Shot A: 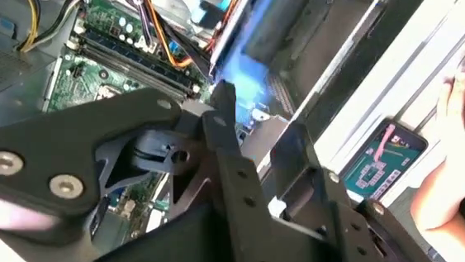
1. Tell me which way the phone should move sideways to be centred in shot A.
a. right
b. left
b
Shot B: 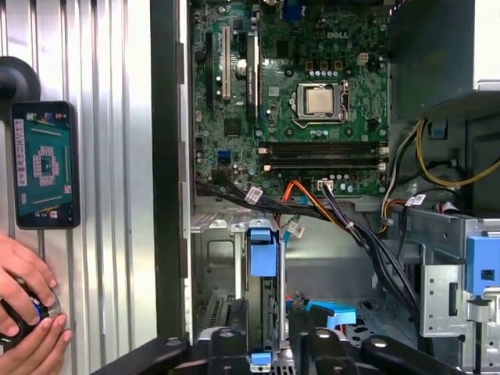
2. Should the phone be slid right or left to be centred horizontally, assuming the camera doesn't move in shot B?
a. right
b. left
a
